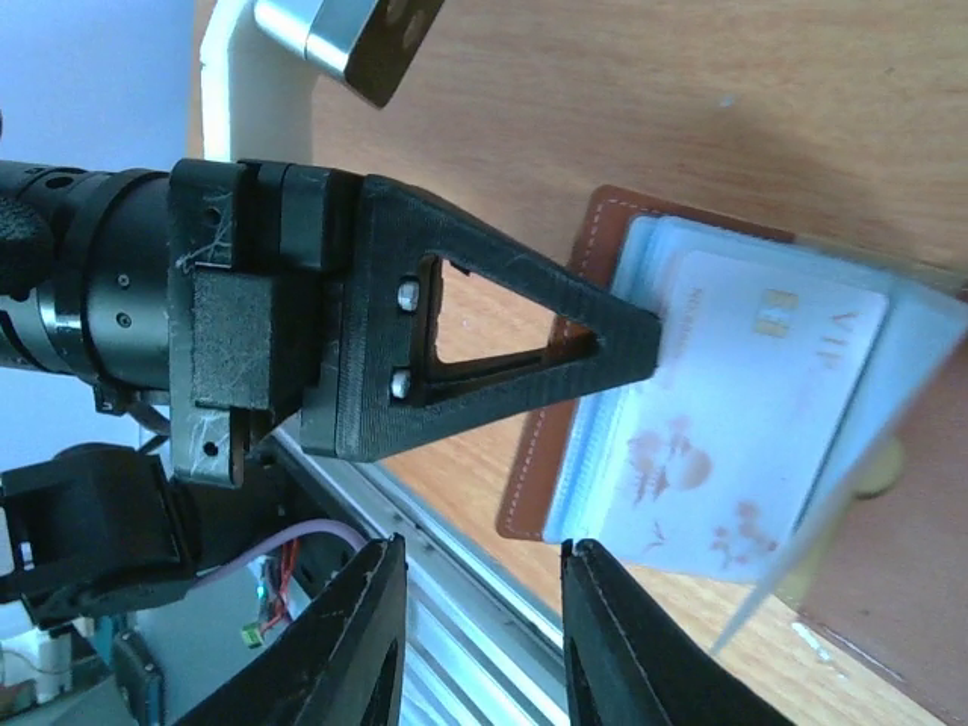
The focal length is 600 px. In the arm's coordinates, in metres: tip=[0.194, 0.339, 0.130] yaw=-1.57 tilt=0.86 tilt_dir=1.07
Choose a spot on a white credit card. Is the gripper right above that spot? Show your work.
White credit card: at (717, 446)
Spot straight below the gripper: (731, 465)
Offset right in the image ~ -0.003 m
Offset up in the image ~ 0.005 m
Image right, in the arm's axes = (cos(yaw), sin(yaw)) = (cos(-1.57), sin(-1.57)) = (0.001, -1.000)
Image up, in the arm's axes = (-sin(yaw), cos(yaw)) = (1.000, 0.001)
Move = offset right * image right + offset up * image up = -0.003 * (0.001, -1.000) + 0.005 * (1.000, 0.001) = (0.005, 0.003) m
Goal = tip + move = (0.194, 0.339) + (0.005, 0.003) = (0.199, 0.342) m
Length of the move = sqrt(0.005**2 + 0.003**2) = 0.006 m
Lined up (within 0.02 m)? 0.006 < 0.02, so yes
